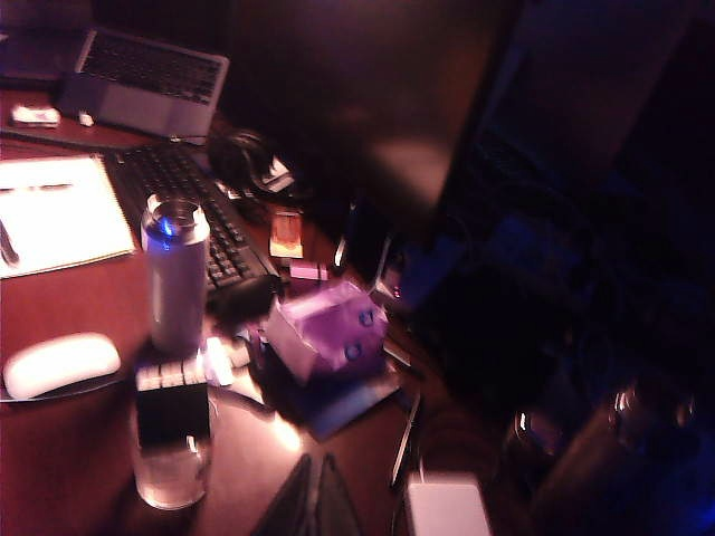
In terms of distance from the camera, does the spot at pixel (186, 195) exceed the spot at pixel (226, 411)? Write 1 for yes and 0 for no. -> 1
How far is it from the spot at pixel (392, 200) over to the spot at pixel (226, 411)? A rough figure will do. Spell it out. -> thirty-seven centimetres
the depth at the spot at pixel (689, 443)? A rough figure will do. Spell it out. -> forty-four centimetres
